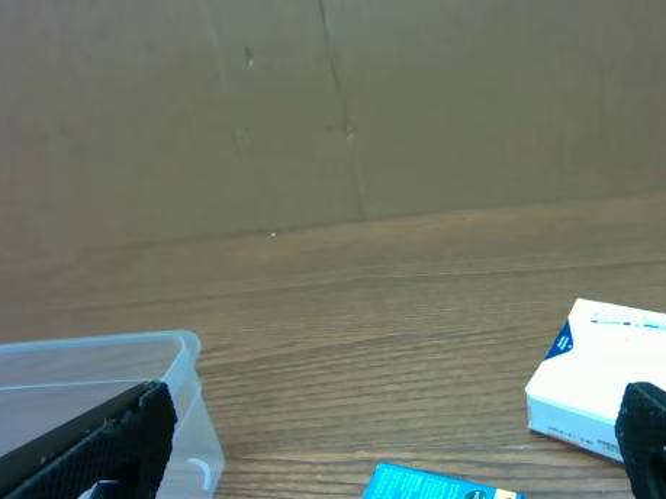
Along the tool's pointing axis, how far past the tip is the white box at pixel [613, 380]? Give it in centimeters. 14.8cm.
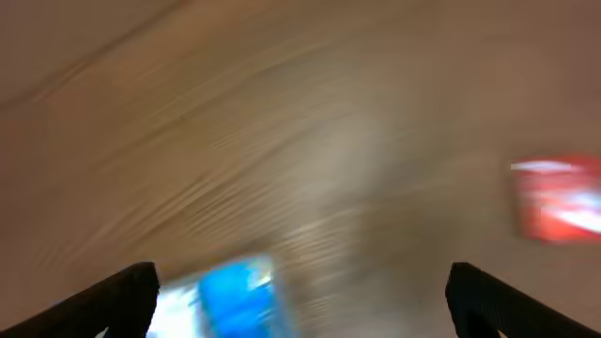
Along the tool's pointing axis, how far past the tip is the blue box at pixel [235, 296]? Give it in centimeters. 18.8cm.
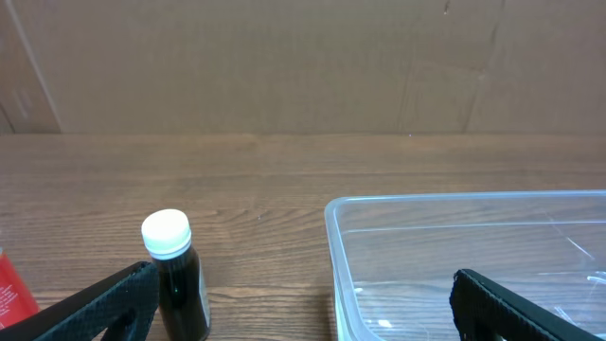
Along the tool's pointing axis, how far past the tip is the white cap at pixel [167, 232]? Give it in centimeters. 9.1cm.
